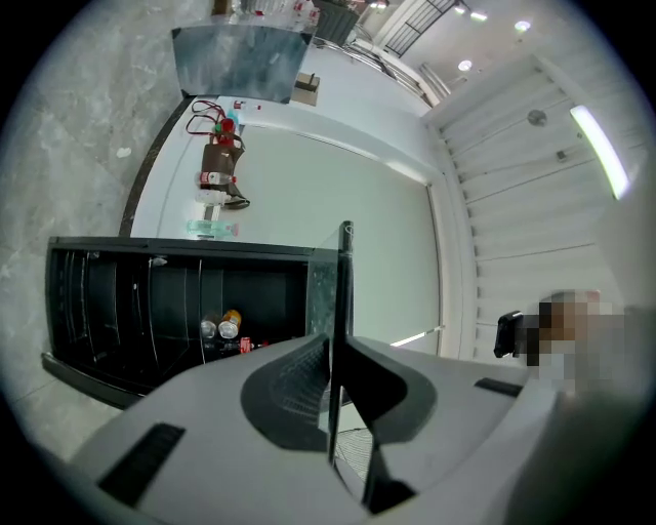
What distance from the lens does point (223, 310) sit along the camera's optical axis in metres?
0.48

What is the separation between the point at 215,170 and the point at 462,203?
2.46 meters

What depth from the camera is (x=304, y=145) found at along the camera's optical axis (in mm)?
1078

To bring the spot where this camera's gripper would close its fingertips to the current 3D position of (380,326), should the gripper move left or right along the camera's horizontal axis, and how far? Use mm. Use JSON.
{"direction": "right", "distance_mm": 409}

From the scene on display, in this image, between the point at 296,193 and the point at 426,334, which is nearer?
the point at 296,193

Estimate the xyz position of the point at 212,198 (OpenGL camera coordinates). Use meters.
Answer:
(-0.643, 0.347, -0.698)

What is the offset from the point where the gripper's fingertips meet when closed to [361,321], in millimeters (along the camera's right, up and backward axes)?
(229, -400, -1005)

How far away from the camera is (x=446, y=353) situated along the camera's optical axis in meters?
1.43

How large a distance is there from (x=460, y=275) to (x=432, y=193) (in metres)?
1.08

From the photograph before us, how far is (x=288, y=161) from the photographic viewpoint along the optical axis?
100.7cm

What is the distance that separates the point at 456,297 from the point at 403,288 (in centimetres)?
82.1

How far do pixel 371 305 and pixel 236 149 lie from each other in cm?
138.1

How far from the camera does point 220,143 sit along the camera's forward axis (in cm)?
63.5

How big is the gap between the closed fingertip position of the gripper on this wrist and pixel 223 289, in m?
0.55

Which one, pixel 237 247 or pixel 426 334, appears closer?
pixel 237 247

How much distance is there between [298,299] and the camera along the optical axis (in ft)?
2.10

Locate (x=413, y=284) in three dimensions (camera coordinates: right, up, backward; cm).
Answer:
(81.3, -22.4, -139.3)

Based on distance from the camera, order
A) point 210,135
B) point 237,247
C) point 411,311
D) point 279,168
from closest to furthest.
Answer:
point 237,247 < point 210,135 < point 279,168 < point 411,311

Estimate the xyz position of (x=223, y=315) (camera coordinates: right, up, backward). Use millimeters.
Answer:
(-375, -191, -471)

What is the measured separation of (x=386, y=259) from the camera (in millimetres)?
1279

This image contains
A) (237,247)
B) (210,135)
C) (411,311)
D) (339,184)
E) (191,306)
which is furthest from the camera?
(411,311)

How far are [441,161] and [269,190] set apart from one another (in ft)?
7.39

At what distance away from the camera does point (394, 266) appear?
4.285 ft

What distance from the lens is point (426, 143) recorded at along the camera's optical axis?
158.1cm

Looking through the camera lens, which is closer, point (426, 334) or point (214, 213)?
point (214, 213)

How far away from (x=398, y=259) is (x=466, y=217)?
4.028ft

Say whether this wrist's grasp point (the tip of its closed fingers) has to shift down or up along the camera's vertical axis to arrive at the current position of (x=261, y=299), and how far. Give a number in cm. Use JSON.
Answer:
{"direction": "down", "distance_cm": 9.8}
